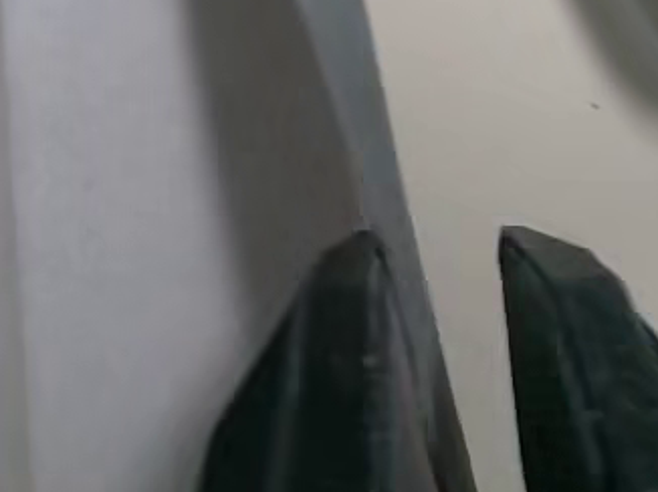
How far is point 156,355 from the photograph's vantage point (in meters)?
0.107

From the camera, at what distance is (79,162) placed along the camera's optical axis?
11.9cm

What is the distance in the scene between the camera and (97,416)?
105mm

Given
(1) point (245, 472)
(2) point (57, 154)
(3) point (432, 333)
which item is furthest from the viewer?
(2) point (57, 154)

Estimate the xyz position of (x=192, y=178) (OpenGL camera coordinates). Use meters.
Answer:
(-0.020, 0.010, -0.116)

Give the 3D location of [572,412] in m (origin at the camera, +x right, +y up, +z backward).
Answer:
(0.020, -0.013, -0.065)

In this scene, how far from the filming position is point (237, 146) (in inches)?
4.62

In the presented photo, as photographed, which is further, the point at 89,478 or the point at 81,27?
the point at 81,27

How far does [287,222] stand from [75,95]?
0.134 ft

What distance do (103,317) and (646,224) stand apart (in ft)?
0.272

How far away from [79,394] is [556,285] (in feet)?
0.210

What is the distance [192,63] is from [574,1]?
0.225 ft

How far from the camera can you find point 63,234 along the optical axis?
11.5cm

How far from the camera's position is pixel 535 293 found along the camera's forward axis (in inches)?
3.05

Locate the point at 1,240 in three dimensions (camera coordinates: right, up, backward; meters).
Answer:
(-0.047, 0.001, -0.116)

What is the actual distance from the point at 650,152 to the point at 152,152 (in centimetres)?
7.9

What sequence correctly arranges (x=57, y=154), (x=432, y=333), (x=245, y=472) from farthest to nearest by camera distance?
(x=57, y=154)
(x=432, y=333)
(x=245, y=472)

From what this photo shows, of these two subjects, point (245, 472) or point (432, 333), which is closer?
point (245, 472)

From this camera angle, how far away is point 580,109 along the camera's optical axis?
0.131 metres

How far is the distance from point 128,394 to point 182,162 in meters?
0.034

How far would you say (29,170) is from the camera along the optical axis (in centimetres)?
11.9

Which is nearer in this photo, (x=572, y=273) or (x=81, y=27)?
(x=572, y=273)

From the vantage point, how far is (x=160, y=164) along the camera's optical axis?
118 millimetres
